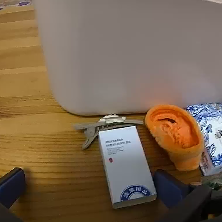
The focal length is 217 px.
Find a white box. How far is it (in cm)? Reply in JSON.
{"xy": [126, 162], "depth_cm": 15.2}
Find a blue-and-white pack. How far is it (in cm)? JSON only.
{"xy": [220, 139], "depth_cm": 15.5}
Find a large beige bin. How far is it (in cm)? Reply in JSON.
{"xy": [147, 46], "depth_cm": 12.9}
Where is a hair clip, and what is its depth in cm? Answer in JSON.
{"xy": [104, 126], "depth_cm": 18.0}
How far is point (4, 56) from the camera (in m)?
0.26
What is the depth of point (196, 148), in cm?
14.6
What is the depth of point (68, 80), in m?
0.16
